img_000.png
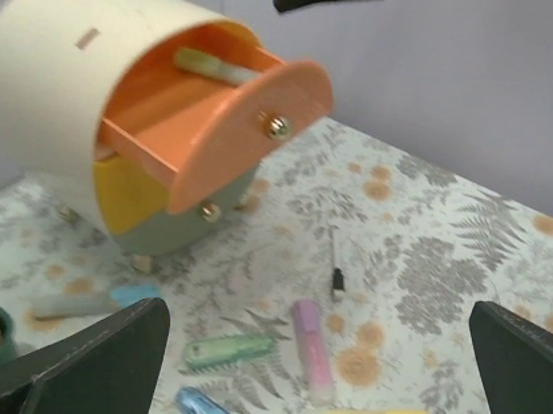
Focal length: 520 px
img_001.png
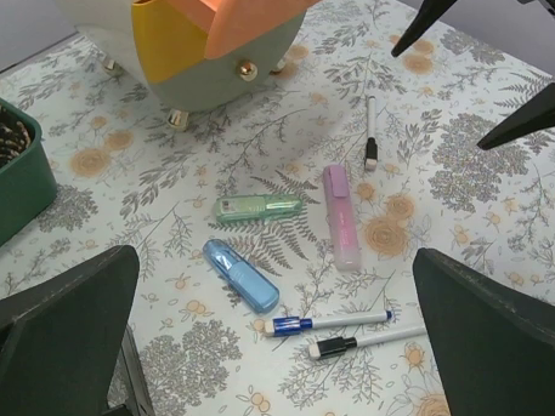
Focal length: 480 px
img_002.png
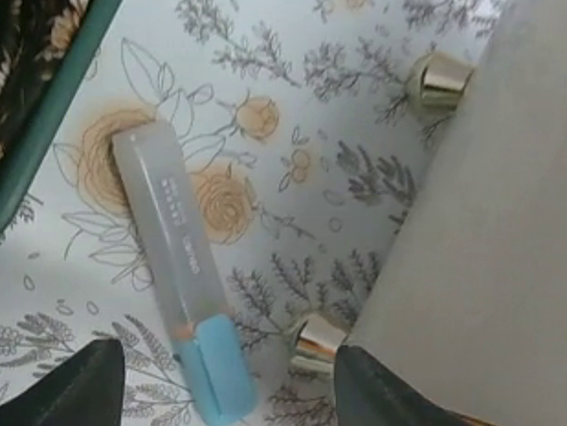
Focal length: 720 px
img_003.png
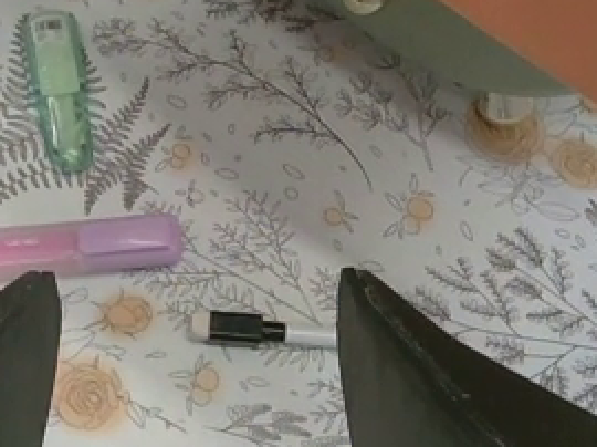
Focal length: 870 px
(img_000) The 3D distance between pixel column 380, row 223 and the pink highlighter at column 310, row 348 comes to 22.3 centimetres.
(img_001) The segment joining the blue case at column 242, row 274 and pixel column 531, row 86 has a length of 46.6 centimetres.
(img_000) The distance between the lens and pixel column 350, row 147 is 78.2 centimetres.
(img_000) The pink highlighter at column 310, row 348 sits 50.4 centimetres from the camera.
